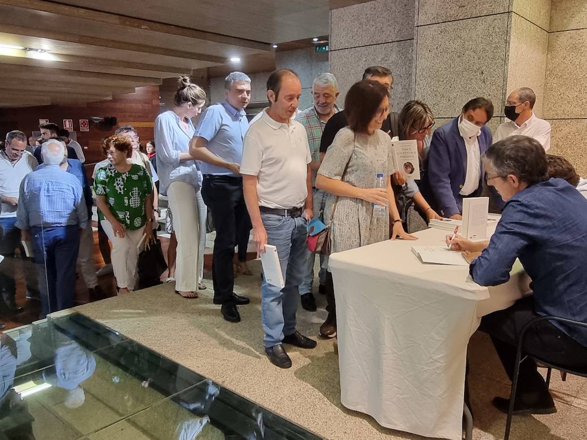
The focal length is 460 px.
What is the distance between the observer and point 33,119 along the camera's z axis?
3.96 meters

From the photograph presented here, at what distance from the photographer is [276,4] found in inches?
160

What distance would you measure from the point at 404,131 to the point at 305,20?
238 cm

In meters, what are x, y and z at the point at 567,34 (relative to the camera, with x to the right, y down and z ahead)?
(2.22, -1.50, 3.79)

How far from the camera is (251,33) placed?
520 centimetres

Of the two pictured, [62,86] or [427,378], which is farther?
[62,86]

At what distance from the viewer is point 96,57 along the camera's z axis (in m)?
4.99

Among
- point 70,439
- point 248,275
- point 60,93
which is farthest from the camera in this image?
point 60,93

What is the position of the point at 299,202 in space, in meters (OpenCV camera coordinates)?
(0.03, -0.09, 2.42)

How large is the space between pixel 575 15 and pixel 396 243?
2.95 metres

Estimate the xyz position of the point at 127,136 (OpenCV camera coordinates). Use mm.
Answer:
(-1308, -662, 3655)

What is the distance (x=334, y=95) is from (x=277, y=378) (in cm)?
184

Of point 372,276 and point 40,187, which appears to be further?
point 40,187

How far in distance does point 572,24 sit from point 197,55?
12.9 feet

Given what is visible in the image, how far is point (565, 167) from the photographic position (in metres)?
2.03

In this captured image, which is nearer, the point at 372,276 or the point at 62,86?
the point at 372,276

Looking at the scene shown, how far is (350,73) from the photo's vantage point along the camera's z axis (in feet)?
13.9

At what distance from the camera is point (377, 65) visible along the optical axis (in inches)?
164

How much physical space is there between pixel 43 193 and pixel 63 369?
123 cm

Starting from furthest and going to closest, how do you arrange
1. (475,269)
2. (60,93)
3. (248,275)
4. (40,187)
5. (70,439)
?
(60,93), (248,275), (40,187), (70,439), (475,269)

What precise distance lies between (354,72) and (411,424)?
322 centimetres

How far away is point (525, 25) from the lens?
345 centimetres

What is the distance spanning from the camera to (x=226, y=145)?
309 centimetres
